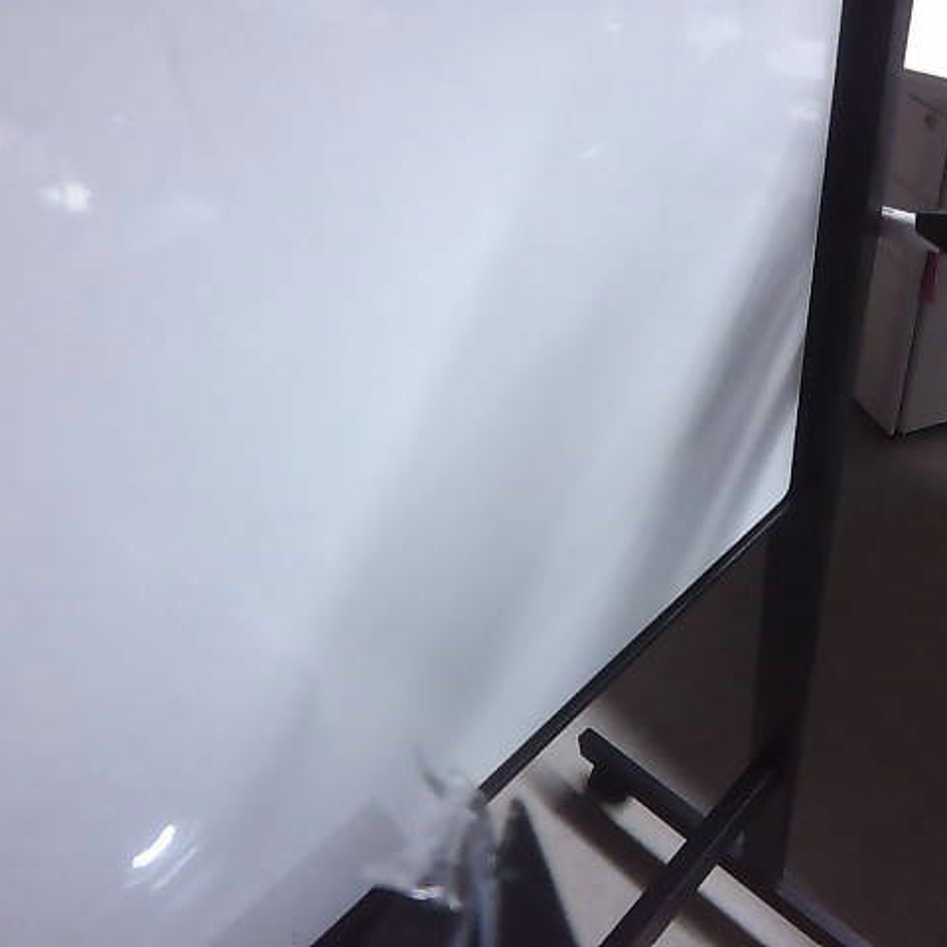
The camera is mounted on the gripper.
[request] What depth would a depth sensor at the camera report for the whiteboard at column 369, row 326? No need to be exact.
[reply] 28 centimeters.
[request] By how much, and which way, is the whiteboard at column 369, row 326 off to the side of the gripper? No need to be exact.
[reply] Left 6 centimeters.
